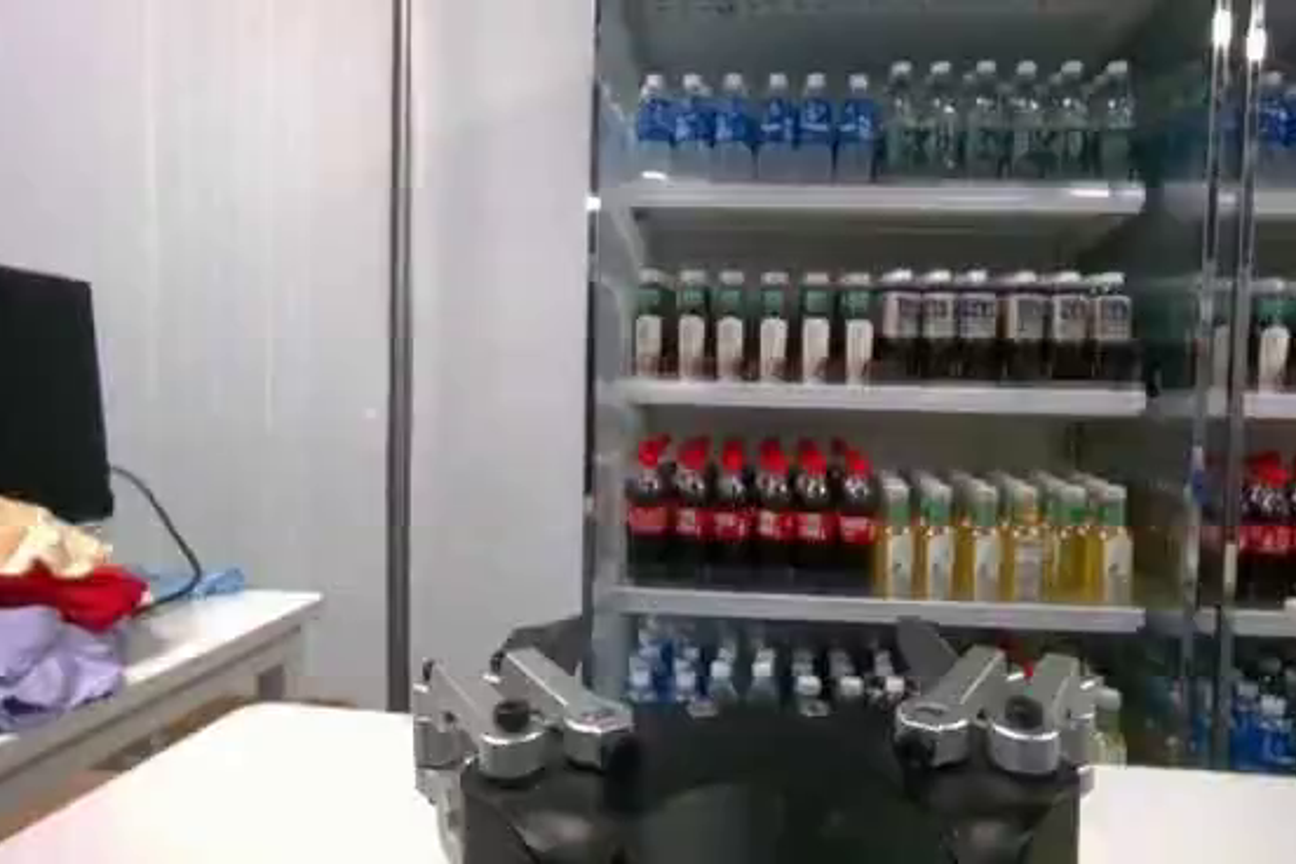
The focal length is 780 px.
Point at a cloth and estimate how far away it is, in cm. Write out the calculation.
Pixel: (29, 665)
Opposite edges: (34, 606), (34, 724)
Size in the image = 724 - 606 = 118 px
Real size ~ 11.0 cm
Depth = focal length * real size / size in the image = 780 * 11.0 / 118 = 72.7 cm
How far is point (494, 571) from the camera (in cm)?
199.1
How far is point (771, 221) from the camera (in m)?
1.449
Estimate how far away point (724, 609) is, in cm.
129.9
